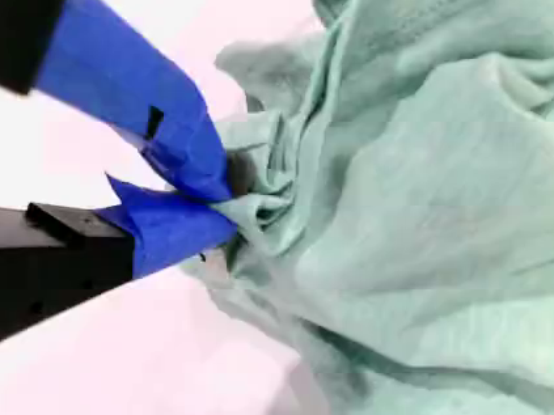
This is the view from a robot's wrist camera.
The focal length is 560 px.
i need the depth for the spot at pixel 275,390
[cm]
14.8
From where this photo was taken, how far away is the spot at pixel 195,386 in cm?
16.6
Not the pixel distance, the real one: how far is the spot at pixel 299,380 from the spot at pixel 122,339 in cm?
7.5
Depth-wise, the spot at pixel 177,313 or the spot at pixel 299,380: which comes first?
spot at pixel 299,380
Estimate the distance from the camera to the spot at pixel 29,180. [cm]
24.4
When you look at this photo, can you tell me which of the two, the spot at pixel 250,385 or the spot at pixel 122,339, is positioned farther away from the camera that took it?
spot at pixel 122,339
